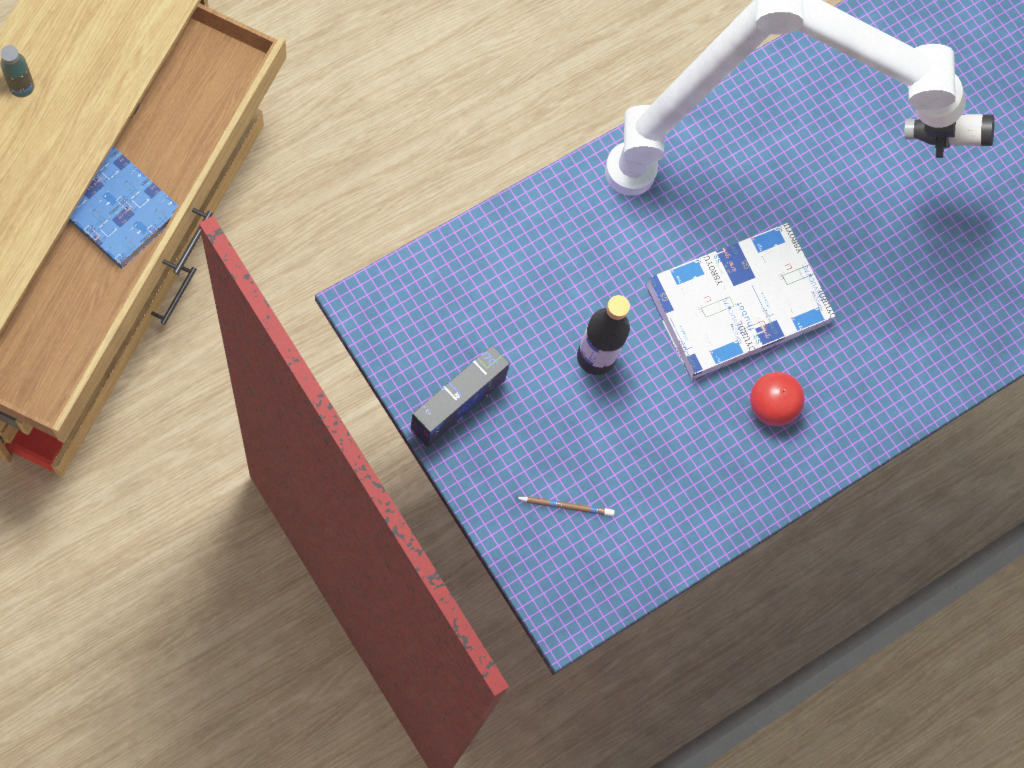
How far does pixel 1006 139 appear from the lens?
2.89 m

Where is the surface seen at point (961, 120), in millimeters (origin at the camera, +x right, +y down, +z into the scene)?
(650, -381, 2597)

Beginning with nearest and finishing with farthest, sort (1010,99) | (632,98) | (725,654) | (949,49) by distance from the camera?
(949,49), (1010,99), (725,654), (632,98)

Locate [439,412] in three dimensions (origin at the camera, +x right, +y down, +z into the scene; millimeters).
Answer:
(-104, 41, 2581)

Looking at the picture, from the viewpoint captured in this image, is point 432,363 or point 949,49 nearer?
point 949,49

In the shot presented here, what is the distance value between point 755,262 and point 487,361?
1.507 ft

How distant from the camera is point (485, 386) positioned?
2610 mm

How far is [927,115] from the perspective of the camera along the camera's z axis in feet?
7.99

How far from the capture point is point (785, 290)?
274.3 centimetres

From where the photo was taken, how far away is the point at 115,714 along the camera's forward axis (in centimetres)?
332.8

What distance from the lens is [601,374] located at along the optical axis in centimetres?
271.1

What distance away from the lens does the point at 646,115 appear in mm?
2614

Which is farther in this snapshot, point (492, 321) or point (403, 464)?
point (403, 464)

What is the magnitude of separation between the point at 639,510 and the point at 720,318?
0.32m

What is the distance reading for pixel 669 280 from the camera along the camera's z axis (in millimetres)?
2730

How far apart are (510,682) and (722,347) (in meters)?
0.99

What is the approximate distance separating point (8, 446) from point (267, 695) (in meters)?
0.68
